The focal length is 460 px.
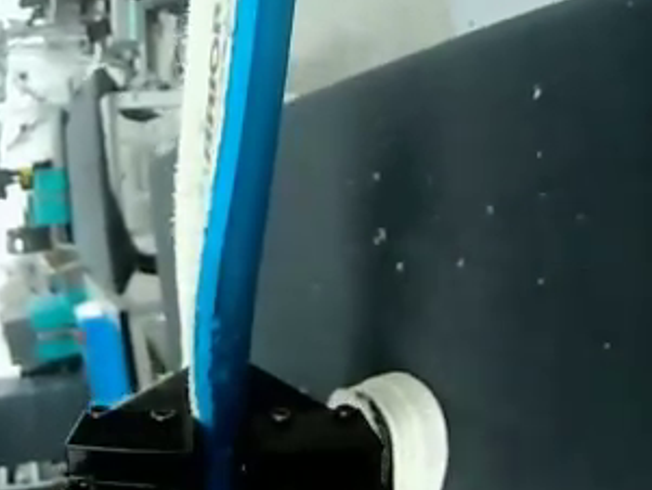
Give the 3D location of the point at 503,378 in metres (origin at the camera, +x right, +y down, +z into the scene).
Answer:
(0.100, 0.073, 0.233)

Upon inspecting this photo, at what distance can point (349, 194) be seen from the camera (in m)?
0.320

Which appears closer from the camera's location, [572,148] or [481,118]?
[572,148]

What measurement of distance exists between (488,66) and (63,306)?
204.3 centimetres

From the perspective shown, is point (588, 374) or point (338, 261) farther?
point (338, 261)

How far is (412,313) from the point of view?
0.286 m

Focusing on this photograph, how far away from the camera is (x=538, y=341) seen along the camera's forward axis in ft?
0.698

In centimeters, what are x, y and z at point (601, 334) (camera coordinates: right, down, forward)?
(13.1, 4.3, 18.4)

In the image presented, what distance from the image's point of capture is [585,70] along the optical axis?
171mm

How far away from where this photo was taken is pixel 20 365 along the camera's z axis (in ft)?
5.451

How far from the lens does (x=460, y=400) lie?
25.9 cm

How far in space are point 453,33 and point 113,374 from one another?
1.473 metres

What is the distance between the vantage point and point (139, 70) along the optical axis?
113.96 inches

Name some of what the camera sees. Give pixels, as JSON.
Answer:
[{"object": "insole", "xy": [243, 63]}]

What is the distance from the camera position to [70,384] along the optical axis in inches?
62.66

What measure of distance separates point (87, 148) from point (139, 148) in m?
0.263

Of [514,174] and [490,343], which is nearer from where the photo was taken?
[514,174]

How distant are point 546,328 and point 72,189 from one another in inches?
85.81
